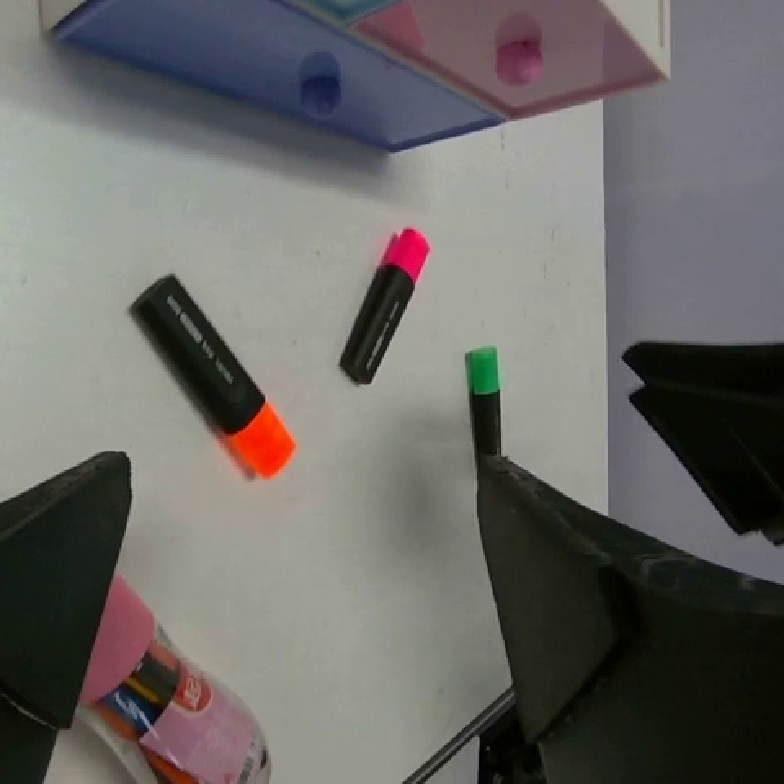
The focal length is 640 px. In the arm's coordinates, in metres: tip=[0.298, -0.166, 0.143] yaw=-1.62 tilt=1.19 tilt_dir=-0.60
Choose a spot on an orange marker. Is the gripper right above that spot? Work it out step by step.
Orange marker: pixel (214, 376)
Spot straight below the gripper: (20, 451)
Offset right in the image ≈ 0.079 m
Offset up in the image ≈ 0.030 m
Image right, in the arm's axes = (cos(yaw), sin(yaw)) = (cos(-1.62), sin(-1.62)) = (-0.049, -0.999)
Image up, in the arm's axes = (-sin(yaw), cos(yaw)) = (0.999, -0.049)
Move = offset right × image right + offset up × image up = 0.079 × (-0.049, -0.999) + 0.030 × (0.999, -0.049) = (0.026, -0.080) m
Target = tip + move = (0.298, -0.166) + (0.026, -0.080) = (0.324, -0.246) m
Length of the move = √(0.026² + (-0.080)²) = 0.084 m
Lined up (within 0.02 m)? 0.084 ≥ 0.02, so no
